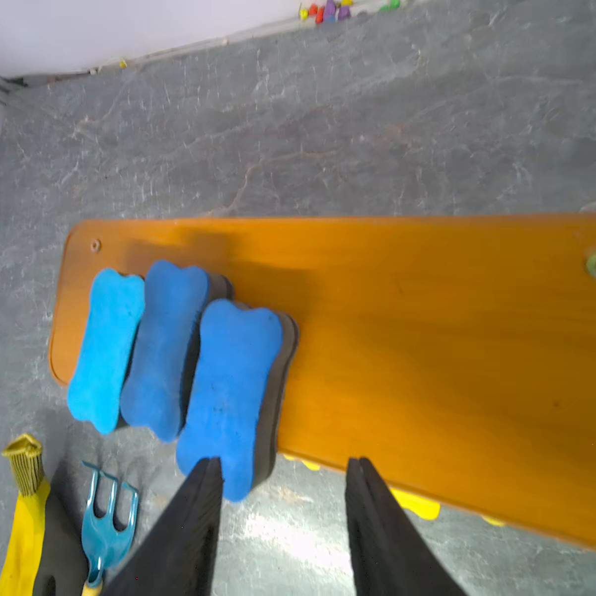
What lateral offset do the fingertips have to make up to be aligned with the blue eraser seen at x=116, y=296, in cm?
Something like 7.7 cm left.
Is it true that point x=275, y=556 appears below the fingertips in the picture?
Yes.
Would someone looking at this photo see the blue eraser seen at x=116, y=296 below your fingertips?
No.
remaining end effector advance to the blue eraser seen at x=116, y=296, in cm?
About 7.5 cm.
